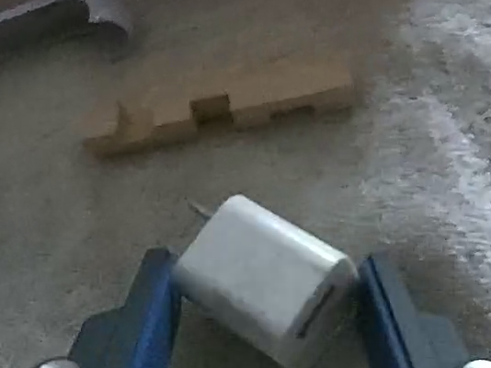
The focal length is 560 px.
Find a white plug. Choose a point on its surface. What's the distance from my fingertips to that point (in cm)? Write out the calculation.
Where the fingertips would meet: at (267, 278), depth ≈ 12.9 cm
White plug: at (263, 293), depth ≈ 10.2 cm
Ahead = object depth − fingertip depth = 10.2 − 12.9 = -2.7 cm
Right of the fingertips ≈ -0.1 cm
Down from the fingertips ≈ -0.5 cm
Total distance = √(ahead² + right² + down²) = √((-2.7)² + (-0.1)² + (-0.5)²) = 2.7 cm
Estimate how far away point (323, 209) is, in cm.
13.7
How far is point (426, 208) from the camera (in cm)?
13.0
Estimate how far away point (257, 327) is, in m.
0.100
